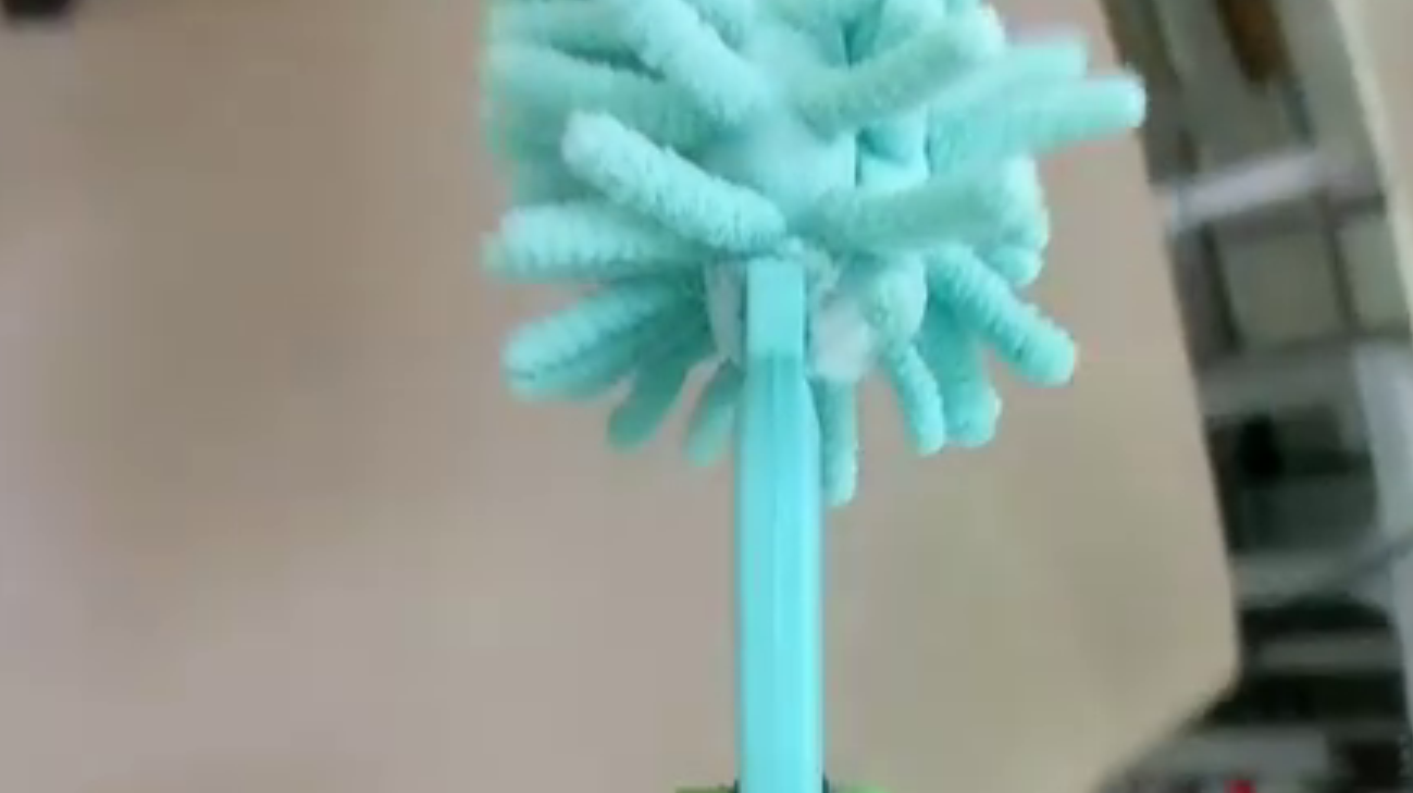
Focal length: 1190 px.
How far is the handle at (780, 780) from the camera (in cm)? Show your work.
Real size ≈ 1.0 cm
Opposite edges: (734, 782), (822, 780)
Apparent size = √((822 - 734)² + (782 - 780)²) = 88 px
Distance from the camera = focal length × real size / apparent size = 1190 × 1.0 / 88 = 13.5 cm
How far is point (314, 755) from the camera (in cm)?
35.3
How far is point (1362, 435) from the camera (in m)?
2.09
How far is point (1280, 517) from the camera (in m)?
2.17
